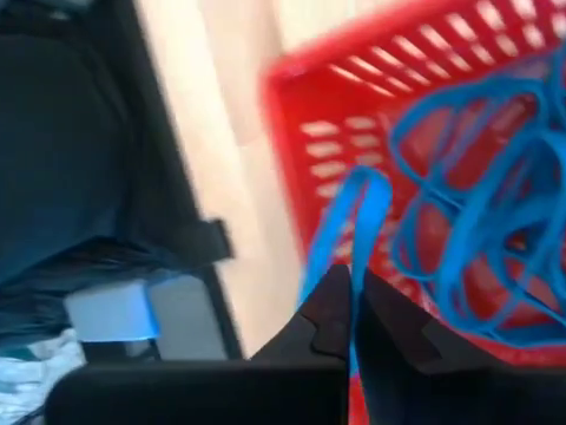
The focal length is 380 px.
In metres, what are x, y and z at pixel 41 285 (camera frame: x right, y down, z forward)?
(-0.421, 0.128, 0.708)

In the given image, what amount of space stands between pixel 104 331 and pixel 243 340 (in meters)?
0.554

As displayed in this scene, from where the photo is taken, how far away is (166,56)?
8.74 inches

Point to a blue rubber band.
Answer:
(346, 230)

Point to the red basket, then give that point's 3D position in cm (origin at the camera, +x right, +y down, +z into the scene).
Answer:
[329, 130], at (1.6, -2.8, 13.0)

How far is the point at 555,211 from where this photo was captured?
9.9 centimetres

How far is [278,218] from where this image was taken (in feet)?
0.654

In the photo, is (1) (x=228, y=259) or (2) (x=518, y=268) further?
(1) (x=228, y=259)

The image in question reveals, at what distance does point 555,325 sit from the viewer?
0.120 m

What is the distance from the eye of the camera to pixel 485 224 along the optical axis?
0.401 feet

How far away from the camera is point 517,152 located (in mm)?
111

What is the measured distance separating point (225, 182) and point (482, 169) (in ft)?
0.443

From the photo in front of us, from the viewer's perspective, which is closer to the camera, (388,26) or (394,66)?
(388,26)

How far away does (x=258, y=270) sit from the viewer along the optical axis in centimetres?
21.8

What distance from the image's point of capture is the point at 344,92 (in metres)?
0.125

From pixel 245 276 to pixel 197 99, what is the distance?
0.103m

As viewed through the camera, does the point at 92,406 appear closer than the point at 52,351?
Yes

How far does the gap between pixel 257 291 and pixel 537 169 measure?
0.157 metres

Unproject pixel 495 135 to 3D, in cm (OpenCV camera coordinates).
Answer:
(7.1, -2.6, 12.1)
